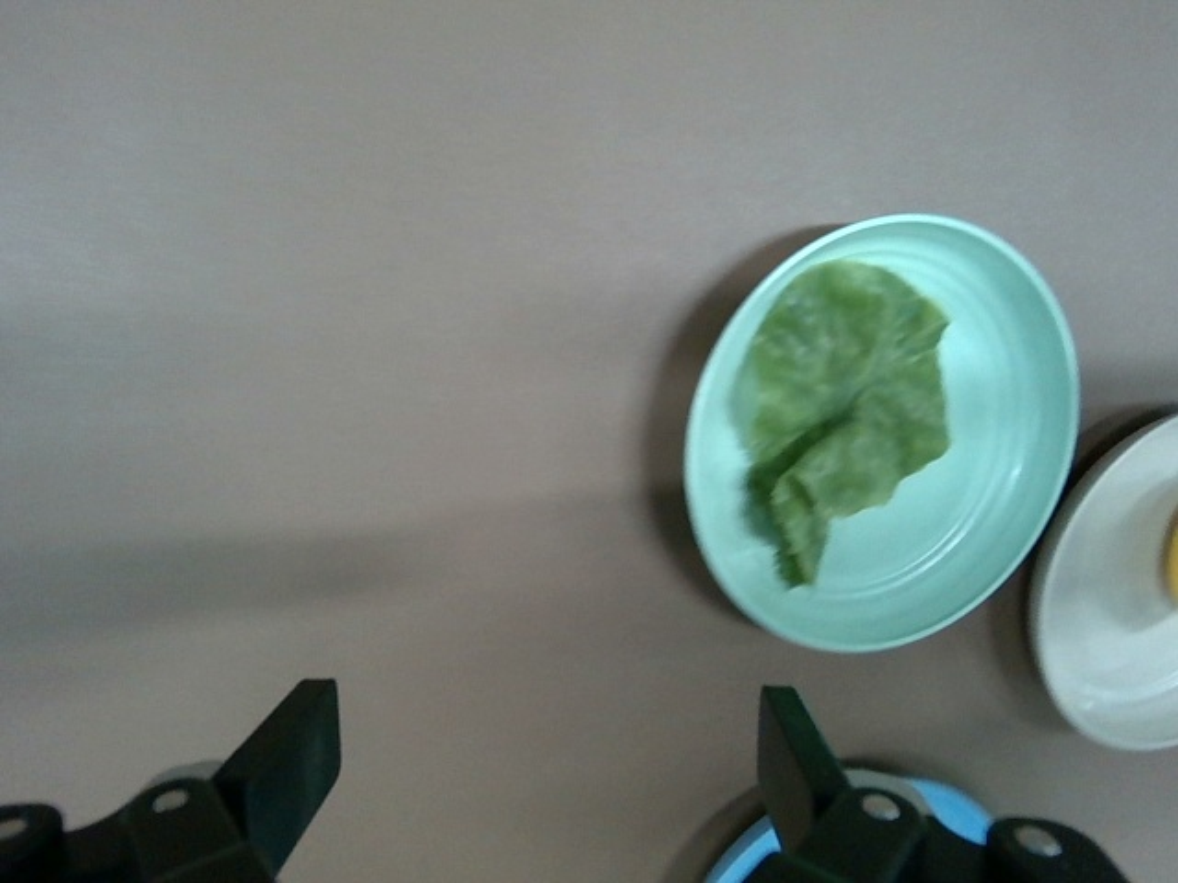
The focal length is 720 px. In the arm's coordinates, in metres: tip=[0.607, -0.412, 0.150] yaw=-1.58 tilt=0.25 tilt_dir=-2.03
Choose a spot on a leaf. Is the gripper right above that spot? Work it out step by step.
Leaf: pixel (849, 394)
Spot straight below the gripper: (493, 535)
Offset right in the picture ≈ 0.158 m
Offset up in the picture ≈ 0.052 m
Picture right, in the arm's axes = (cos(yaw), sin(yaw)) = (cos(-1.58), sin(-1.58)) = (-0.009, -1.000)
Picture up, in the arm's axes = (-sin(yaw), cos(yaw)) = (1.000, -0.009)
Move = offset right * picture right + offset up * picture up = 0.158 * (-0.009, -1.000) + 0.052 * (1.000, -0.009) = (0.051, -0.158) m
New position = tip + move = (0.607, -0.412) + (0.051, -0.158) = (0.658, -0.570) m
Length of the move = sqrt(0.051^2 + (-0.158)^2) = 0.166 m
Lined up (within 0.02 m)? 0.166 >= 0.02, so no
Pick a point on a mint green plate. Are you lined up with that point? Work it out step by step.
Mint green plate: pixel (910, 561)
Spot straight below the gripper: (493, 535)
Offset right in the picture ≈ 0.204 m
Offset up in the picture ≈ -0.035 m
Picture right, in the arm's axes = (cos(yaw), sin(yaw)) = (cos(-1.58), sin(-1.58)) = (-0.009, -1.000)
Picture up, in the arm's axes = (-sin(yaw), cos(yaw)) = (1.000, -0.009)
Move = offset right * picture right + offset up * picture up = 0.204 * (-0.009, -1.000) + (-0.035) * (1.000, -0.009) = (-0.037, -0.204) m
New position = tip + move = (0.607, -0.412) + (-0.037, -0.204) = (0.570, -0.616) m
Length of the move = sqrt((-0.037)^2 + (-0.204)^2) = 0.207 m
Lined up (within 0.02 m)? 0.207 >= 0.02, so no
